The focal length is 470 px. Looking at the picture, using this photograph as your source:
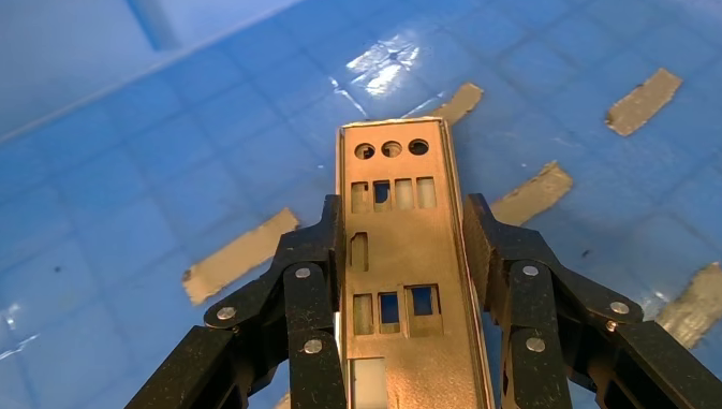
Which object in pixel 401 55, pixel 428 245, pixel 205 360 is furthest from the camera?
pixel 401 55

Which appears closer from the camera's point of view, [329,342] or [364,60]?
[329,342]

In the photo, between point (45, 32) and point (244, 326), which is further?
point (45, 32)

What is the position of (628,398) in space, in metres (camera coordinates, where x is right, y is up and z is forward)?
(0.055, -0.040, 0.095)

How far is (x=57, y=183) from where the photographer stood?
21.2cm

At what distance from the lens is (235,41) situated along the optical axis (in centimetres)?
24.5

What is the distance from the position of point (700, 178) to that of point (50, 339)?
0.263 meters

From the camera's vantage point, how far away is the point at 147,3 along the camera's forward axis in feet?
0.735

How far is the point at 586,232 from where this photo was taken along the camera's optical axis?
0.181 metres

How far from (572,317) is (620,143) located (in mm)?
122

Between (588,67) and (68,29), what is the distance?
0.243m

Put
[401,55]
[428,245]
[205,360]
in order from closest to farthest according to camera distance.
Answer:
[205,360] → [428,245] → [401,55]

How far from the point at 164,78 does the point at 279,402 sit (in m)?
0.168

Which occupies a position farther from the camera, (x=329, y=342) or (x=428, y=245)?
(x=428, y=245)

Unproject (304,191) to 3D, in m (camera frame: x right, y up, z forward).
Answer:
(-0.024, 0.005, 0.198)

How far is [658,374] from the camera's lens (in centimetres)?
8.5

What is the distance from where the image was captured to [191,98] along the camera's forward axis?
0.229 meters

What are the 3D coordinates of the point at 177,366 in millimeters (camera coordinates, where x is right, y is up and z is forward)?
(-36, -31, 91)

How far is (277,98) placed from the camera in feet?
0.736

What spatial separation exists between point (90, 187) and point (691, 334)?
9.68 inches

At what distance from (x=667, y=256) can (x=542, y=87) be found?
92 mm

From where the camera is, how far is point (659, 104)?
0.206 m

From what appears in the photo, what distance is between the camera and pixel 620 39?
226 millimetres
